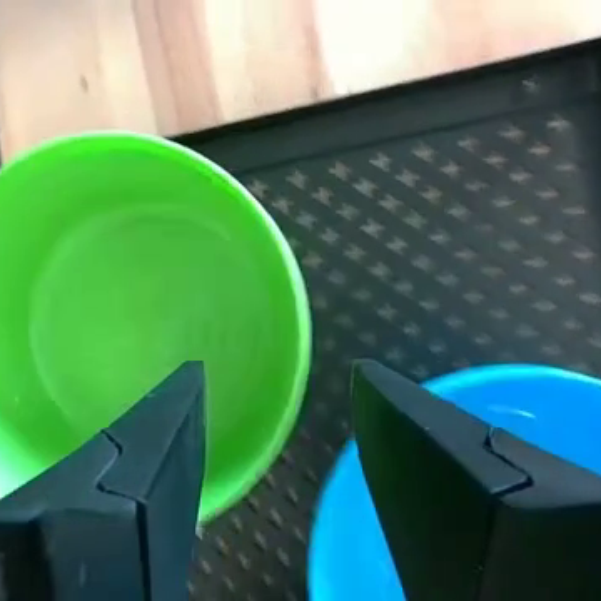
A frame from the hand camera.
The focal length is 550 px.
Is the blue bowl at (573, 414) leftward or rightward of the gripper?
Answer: Right.
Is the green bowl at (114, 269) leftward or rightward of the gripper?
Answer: Left.
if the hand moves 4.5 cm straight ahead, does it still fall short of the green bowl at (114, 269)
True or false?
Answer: True.
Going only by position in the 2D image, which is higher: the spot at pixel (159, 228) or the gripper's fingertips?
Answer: The spot at pixel (159, 228).
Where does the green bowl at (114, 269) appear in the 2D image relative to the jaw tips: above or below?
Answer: Above.
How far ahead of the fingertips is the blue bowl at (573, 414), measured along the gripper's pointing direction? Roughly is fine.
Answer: ~0.04 m.
